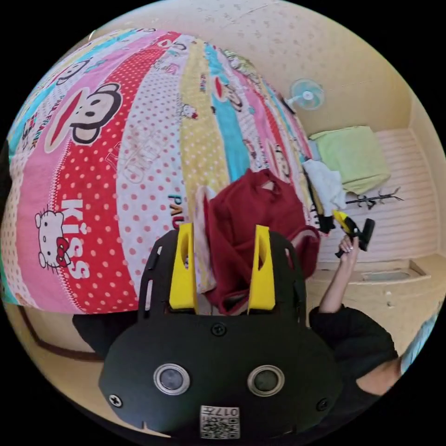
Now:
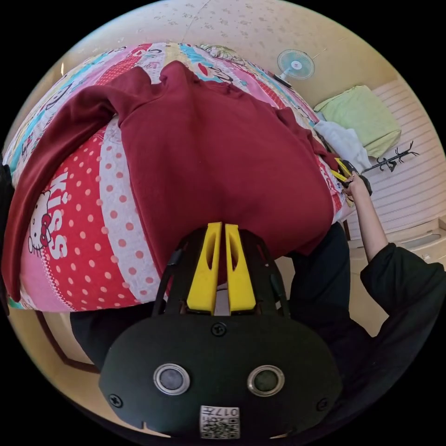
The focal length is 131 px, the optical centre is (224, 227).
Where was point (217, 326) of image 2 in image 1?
on the gripper
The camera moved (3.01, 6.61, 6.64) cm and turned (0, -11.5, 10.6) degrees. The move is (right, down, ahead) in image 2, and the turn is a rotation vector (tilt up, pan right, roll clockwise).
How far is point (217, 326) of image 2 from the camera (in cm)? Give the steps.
In image 1: it moves with the camera, so can't triangulate
Estimated depth ≈ 4.8 cm
